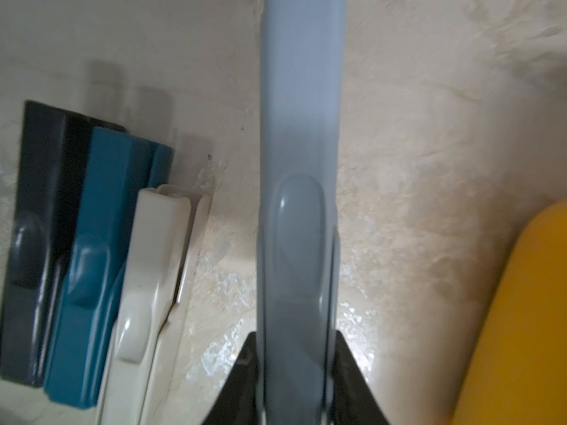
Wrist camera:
Operator: Pixel <110, 30> from the whitish plier located at <150, 265>, distance? A rough figure will do.
Robot: approximately 13cm
Operator: Of the whitish plier located at <150, 265> and pixel <77, 41>, which one is farther from the camera?
Robot: pixel <77, 41>
Operator: Depth to pixel <417, 253>, please. A rough figure will do.
Robot: approximately 15cm
Operator: Find the real distance, not the image one, between pixel <77, 41> and pixel <118, 148>. A rough figure will do.
Robot: approximately 8cm
Operator: Assess if pixel <82, 372> is at a larger distance from the camera than pixel <537, 352>.
Robot: yep
Operator: Give me the range from the camera to pixel <118, 148>. A rough figure will do.
Robot: approximately 12cm
